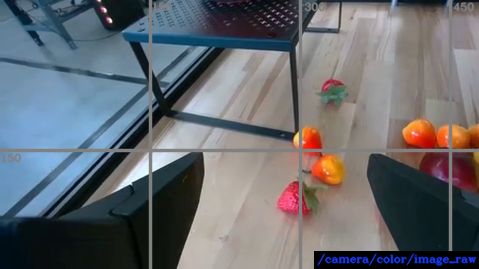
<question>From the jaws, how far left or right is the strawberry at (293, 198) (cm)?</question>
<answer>1.7 cm to the right, approximately.</answer>
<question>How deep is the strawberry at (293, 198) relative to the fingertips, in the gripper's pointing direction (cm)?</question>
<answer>About 11.9 cm.</answer>
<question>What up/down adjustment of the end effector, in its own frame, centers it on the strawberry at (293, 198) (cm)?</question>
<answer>Estimate: 10.0 cm down.</answer>
